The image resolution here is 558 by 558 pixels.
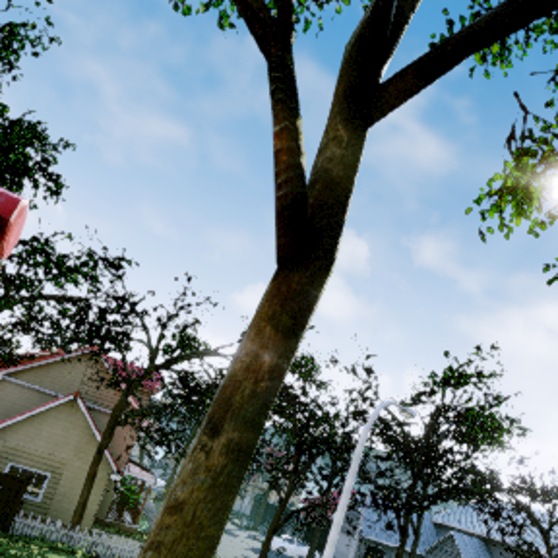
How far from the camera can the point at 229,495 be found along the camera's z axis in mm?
8594

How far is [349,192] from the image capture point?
1039 cm

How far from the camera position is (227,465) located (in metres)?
8.60

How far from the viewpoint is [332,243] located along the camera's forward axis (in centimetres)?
1002

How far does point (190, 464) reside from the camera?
862cm

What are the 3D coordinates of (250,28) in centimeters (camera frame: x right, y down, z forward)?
(-40, -402, 1071)

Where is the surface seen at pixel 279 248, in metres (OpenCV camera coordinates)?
(0.06, -0.42, 10.00)

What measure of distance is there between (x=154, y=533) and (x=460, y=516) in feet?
167

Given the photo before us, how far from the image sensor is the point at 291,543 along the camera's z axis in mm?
50950

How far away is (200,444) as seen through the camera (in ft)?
28.6

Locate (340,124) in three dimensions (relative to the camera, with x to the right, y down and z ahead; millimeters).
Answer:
(1063, -2490, 10579)

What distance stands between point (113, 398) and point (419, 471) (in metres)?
18.8

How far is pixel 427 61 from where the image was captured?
10.2 meters

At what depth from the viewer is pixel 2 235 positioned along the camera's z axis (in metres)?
3.24

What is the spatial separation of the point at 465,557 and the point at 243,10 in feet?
144
